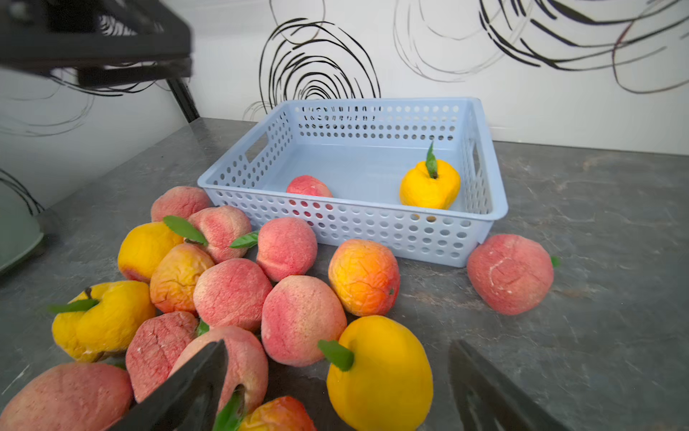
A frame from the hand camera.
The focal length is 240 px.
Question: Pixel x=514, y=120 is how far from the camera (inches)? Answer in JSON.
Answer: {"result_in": 17.2}

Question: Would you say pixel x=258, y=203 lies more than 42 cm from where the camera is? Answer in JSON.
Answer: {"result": false}

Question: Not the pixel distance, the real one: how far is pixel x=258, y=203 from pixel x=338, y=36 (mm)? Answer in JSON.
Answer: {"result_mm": 382}

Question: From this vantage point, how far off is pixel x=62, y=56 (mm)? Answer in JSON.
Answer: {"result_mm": 109}

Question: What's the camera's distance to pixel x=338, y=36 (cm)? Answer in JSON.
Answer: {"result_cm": 47.9}

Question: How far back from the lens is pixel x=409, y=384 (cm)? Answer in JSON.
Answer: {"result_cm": 14.5}

